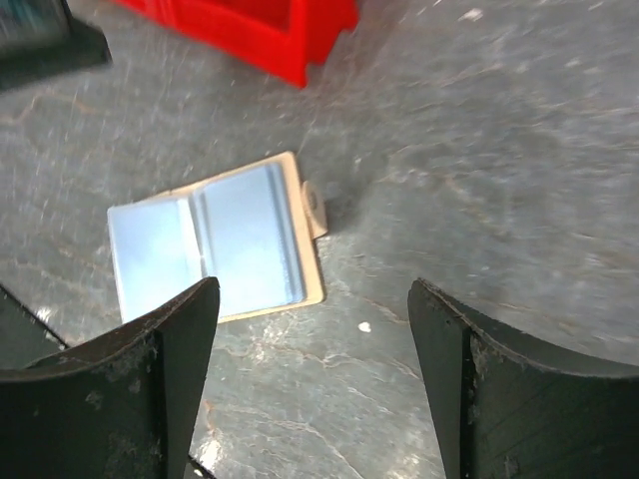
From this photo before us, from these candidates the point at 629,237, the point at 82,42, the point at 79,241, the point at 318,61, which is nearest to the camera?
the point at 82,42

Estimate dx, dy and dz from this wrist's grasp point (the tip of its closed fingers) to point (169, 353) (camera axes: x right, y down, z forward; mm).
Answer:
(-35, 11, -52)

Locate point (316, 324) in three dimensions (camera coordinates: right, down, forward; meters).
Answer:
(-0.001, 0.055, 0.256)

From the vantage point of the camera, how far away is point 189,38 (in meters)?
0.303

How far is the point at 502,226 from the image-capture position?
8.81 inches

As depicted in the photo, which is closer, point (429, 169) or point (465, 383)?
point (465, 383)

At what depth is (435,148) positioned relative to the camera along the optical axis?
0.238 meters

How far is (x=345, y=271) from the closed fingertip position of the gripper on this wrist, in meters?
0.104

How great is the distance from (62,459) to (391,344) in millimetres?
200

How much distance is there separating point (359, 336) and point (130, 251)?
0.623ft

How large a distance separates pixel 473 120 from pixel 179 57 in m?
0.226

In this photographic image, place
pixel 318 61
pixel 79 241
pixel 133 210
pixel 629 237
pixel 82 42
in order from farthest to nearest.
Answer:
pixel 79 241, pixel 133 210, pixel 318 61, pixel 629 237, pixel 82 42

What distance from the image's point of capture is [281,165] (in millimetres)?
270

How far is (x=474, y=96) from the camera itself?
0.764 ft

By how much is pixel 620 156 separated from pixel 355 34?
0.173m

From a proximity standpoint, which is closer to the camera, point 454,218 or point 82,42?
point 82,42

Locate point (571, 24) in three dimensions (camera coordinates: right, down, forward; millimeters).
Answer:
(143, -122, 218)

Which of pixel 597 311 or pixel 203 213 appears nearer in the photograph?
pixel 597 311

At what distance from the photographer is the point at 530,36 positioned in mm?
225

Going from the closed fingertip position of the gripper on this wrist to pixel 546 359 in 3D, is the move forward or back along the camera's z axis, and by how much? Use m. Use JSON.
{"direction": "back", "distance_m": 0.076}

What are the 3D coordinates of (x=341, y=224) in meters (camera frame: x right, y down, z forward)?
(0.016, -0.011, 0.255)

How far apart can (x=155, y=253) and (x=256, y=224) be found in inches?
3.44

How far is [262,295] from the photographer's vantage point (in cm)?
26.1

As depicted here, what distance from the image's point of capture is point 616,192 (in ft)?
0.679

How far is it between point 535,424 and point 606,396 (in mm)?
19

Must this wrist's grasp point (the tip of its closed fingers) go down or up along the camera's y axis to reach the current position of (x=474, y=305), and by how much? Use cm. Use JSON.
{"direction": "down", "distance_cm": 2.0}

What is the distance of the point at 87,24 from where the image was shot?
0.472ft
